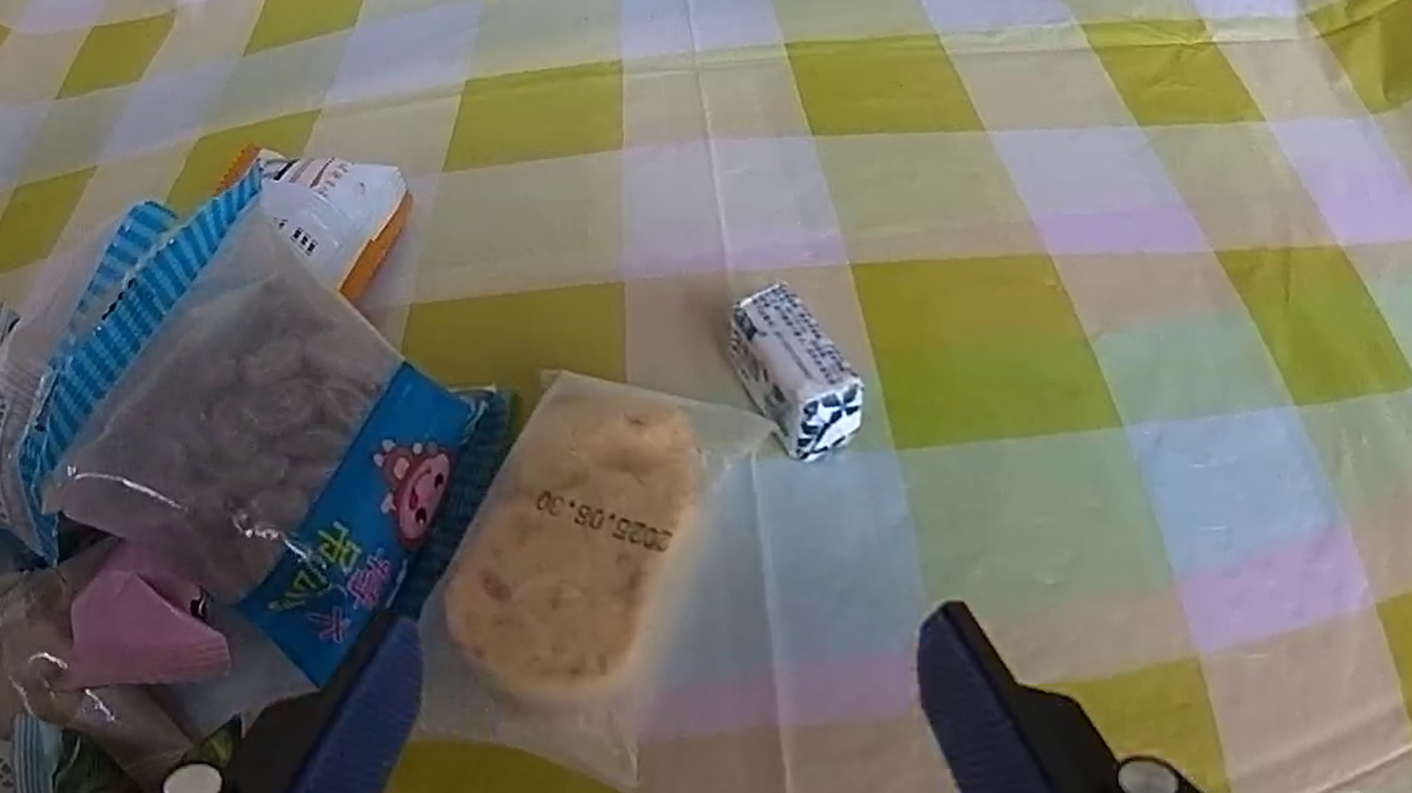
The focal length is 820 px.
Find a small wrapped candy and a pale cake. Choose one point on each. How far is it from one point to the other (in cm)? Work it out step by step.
Small wrapped candy: at (794, 373), depth ≈ 15.8 cm
Pale cake: at (564, 566), depth ≈ 14.1 cm
Offset in the image plane ≈ 5.5 cm
Depth offset = 15.8 − 14.1 = 1.7 cm
Straight-line distance = √(offset in the image plane² + depth offset²) = √(5.5² + 1.7²) = 5.8 cm
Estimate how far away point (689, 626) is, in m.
0.151
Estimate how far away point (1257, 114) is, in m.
0.221
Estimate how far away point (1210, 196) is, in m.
0.207
